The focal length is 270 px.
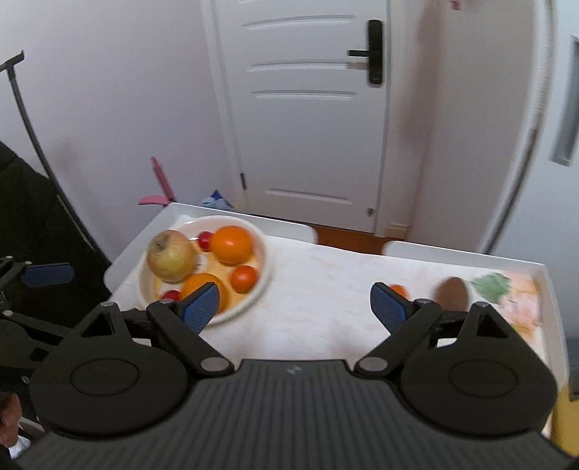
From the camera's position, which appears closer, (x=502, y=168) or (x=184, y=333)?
(x=184, y=333)

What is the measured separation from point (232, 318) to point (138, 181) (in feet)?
2.60

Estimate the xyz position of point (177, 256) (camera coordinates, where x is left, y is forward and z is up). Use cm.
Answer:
(15.1, 32.8, -4.2)

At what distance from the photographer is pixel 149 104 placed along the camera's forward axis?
83.0cm

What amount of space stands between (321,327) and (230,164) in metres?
1.30

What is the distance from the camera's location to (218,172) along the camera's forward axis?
137.3cm

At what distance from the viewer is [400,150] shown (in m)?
1.10

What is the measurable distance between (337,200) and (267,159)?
424 mm

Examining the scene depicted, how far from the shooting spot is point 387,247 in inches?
14.20

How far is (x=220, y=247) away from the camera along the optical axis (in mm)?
355

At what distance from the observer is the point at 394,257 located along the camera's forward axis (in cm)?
36.5

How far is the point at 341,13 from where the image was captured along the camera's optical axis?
2.621 feet

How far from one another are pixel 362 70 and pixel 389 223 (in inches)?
31.56

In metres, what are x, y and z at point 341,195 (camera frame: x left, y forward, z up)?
(-0.248, 1.374, 0.146)

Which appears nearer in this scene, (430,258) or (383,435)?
(383,435)

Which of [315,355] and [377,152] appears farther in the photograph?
[377,152]

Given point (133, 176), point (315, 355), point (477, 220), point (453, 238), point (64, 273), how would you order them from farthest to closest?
point (133, 176)
point (453, 238)
point (477, 220)
point (315, 355)
point (64, 273)

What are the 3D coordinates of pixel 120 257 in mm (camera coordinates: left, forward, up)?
(269, 356, -52)

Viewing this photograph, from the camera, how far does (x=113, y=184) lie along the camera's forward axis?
2.496 feet

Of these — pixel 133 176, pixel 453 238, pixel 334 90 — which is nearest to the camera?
pixel 453 238

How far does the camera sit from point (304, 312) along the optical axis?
1.054 ft

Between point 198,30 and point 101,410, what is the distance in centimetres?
134.4

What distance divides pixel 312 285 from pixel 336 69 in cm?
95.8
